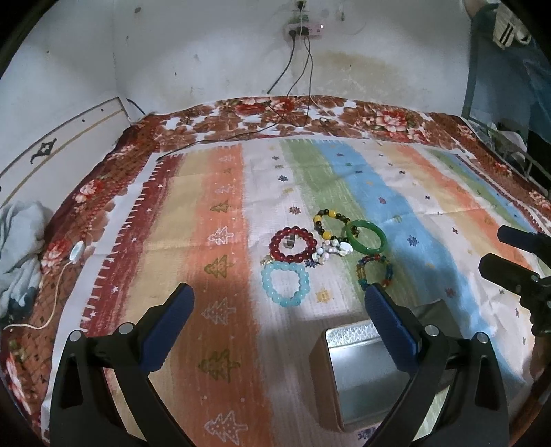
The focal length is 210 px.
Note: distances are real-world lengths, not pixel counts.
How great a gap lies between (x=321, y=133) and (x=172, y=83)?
0.805 m

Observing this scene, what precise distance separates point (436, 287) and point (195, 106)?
3.782ft

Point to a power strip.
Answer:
(302, 30)

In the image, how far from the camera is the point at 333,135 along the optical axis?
0.696 metres

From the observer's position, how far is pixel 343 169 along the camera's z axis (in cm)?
50.3

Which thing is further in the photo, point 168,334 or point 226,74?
point 226,74

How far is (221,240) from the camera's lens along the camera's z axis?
12.73 inches

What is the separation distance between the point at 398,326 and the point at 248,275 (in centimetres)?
22.4

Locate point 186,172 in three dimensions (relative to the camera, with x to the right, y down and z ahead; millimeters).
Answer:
(-239, -140, 496)

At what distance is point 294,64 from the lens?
2.638 feet

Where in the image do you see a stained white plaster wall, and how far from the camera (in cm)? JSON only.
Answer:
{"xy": [207, 61], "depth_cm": 75.3}

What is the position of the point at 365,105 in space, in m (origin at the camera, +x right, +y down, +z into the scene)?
(0.419, -0.590, 0.844)

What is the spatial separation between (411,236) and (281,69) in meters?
0.954

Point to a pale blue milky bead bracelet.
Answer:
(285, 284)

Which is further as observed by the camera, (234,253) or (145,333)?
(234,253)

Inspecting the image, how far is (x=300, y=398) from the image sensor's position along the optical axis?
0.156m

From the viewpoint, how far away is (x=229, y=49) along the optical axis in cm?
72.8

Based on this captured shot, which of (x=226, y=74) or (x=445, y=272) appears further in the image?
(x=226, y=74)

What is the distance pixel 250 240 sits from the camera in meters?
0.324

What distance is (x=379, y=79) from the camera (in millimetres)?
843
